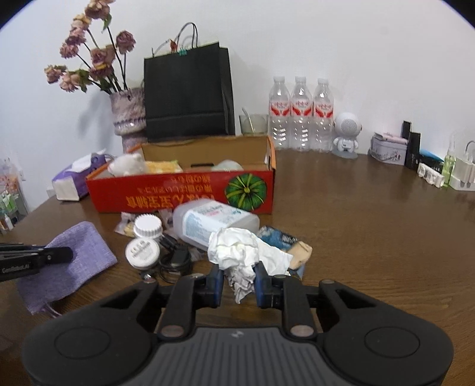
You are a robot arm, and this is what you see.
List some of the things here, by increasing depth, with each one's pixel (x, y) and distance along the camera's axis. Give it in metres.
white round container: [142, 253], 0.231 m
clear plastic bottle: [194, 221], 0.234 m
blue snack packet: [273, 237], 0.234 m
white round container: [149, 226], 0.279 m
red cardboard box: [251, 189], 0.305 m
purple tissue box: [70, 184], 0.397 m
clear plastic bottle: [323, 99], 0.524 m
white robot figurine: [347, 126], 0.526 m
black paper bag: [190, 94], 0.531 m
clear plastic bottle: [302, 102], 0.537 m
clear plastic bottle: [279, 105], 0.552 m
flower vase: [128, 110], 0.570 m

